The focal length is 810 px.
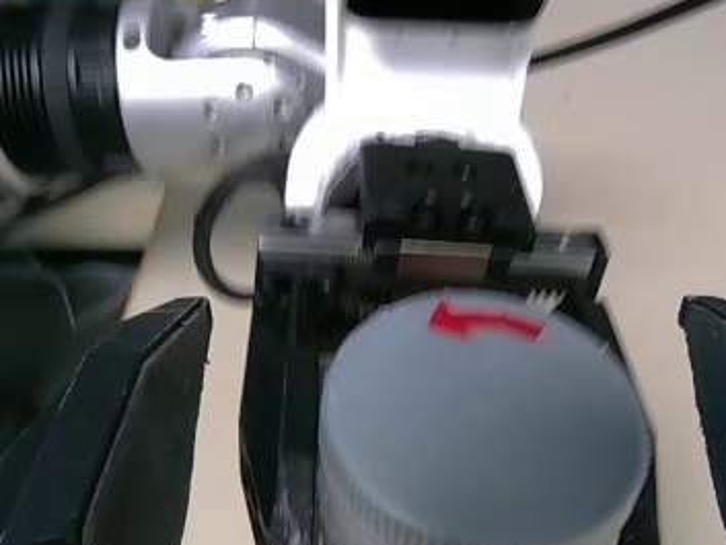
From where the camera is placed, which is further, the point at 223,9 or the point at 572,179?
the point at 572,179

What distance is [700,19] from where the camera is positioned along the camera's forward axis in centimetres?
63.9

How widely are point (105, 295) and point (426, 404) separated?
1487 mm

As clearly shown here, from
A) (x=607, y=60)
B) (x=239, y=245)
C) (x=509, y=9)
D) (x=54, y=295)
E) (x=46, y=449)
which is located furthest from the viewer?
(x=54, y=295)

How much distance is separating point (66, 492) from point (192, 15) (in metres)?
0.204

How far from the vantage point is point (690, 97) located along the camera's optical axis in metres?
0.542

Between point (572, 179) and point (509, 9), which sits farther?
point (572, 179)

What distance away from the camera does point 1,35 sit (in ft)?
0.815

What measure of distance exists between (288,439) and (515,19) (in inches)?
4.09

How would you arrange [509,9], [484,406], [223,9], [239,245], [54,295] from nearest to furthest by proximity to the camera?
[484,406]
[509,9]
[223,9]
[239,245]
[54,295]

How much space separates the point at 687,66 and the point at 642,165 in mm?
146

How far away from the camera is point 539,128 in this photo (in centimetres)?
50.8

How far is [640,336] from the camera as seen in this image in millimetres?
370

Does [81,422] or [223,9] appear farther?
[223,9]

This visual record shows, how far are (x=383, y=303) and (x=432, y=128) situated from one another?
5.3 cm

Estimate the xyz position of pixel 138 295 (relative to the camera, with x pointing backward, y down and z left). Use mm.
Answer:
(-385, 11, 105)

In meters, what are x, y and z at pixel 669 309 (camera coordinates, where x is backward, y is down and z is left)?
(-0.384, 0.018, -0.147)

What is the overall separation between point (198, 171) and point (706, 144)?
35.1cm

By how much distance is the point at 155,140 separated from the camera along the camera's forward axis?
0.856 ft

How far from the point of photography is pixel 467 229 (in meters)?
0.173

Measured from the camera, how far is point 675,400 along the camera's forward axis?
343 millimetres

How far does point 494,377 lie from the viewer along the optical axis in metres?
0.130

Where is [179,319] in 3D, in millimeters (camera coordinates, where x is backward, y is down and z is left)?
(-113, 7, 25)
